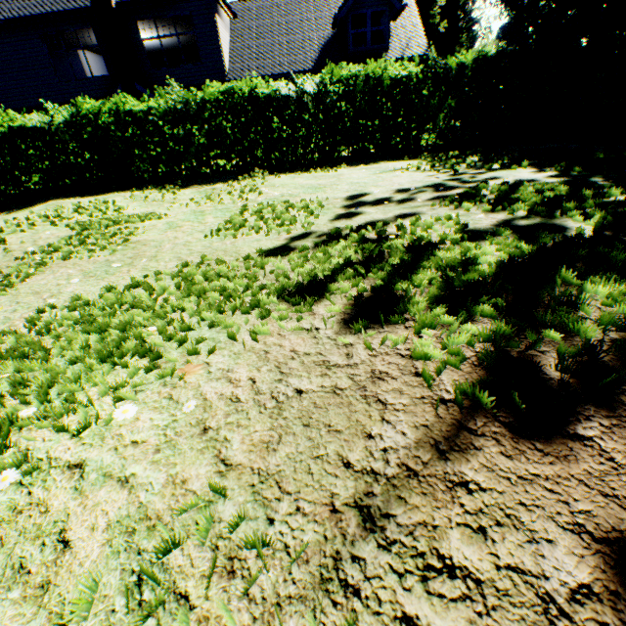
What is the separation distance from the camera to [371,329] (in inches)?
77.0

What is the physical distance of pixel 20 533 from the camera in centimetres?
112

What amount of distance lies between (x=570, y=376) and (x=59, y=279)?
15.4ft

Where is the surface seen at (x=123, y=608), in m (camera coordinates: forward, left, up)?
(0.88, 0.53, -0.83)

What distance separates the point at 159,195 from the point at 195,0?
1410 cm

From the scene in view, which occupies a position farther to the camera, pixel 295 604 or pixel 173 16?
pixel 173 16

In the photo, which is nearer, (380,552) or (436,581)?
(436,581)

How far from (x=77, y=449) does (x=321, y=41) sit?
21.8m

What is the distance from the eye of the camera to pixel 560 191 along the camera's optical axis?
3746 millimetres

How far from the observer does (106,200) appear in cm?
776

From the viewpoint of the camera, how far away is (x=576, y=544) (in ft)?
3.00

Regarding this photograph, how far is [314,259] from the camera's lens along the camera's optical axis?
2994 mm

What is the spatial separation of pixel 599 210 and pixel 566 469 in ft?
9.26

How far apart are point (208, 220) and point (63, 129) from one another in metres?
7.97

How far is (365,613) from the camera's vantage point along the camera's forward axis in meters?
0.82

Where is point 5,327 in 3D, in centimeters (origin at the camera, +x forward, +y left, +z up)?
(248, 244, -11)

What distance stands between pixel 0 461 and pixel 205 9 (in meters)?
21.1

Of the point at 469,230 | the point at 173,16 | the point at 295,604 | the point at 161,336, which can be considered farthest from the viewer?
the point at 173,16

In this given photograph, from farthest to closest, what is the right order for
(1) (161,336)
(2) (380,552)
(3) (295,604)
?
(1) (161,336) → (2) (380,552) → (3) (295,604)

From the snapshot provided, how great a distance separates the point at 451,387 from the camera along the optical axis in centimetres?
148

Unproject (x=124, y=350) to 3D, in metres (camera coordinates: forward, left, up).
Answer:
(2.05, 1.23, -0.25)

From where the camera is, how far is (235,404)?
1.53 m

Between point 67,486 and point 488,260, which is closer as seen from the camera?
point 67,486
